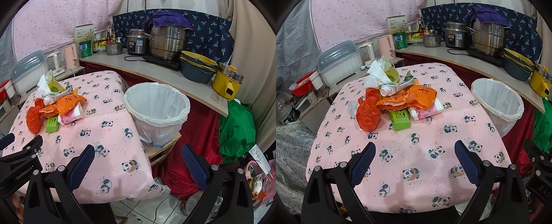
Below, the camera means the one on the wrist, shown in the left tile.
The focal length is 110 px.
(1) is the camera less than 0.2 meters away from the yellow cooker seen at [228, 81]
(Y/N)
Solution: N
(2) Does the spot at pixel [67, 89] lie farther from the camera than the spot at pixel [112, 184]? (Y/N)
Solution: Y
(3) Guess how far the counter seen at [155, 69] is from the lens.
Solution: Approximately 0.608 meters
